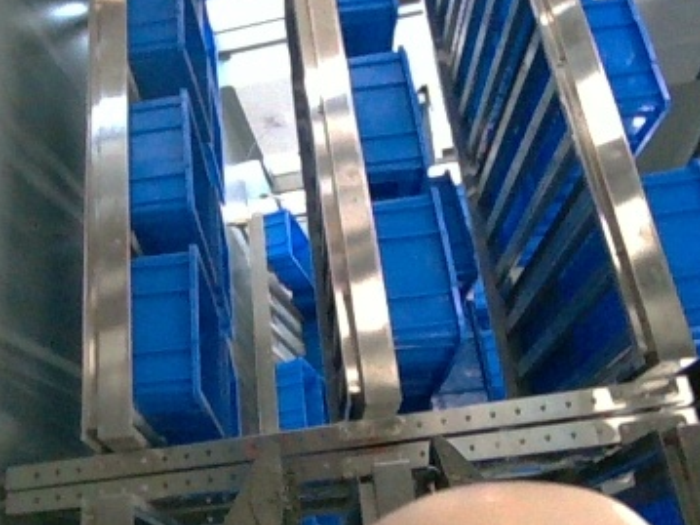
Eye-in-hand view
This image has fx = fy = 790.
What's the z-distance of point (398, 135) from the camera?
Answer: Close to 182.8 centimeters.
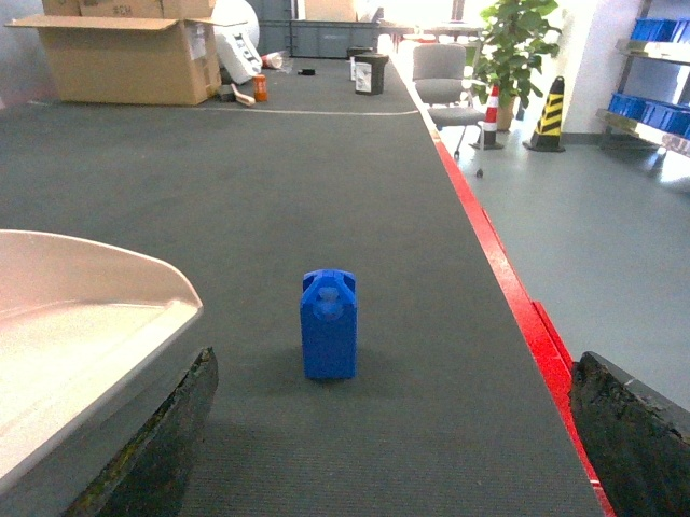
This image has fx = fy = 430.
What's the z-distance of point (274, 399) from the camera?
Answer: Close to 35.7 centimeters.
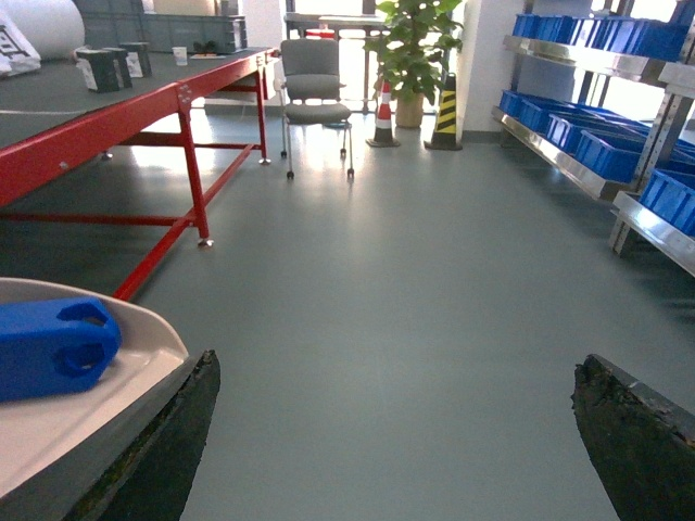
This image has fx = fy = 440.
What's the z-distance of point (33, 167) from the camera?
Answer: Close to 103.9 centimeters.
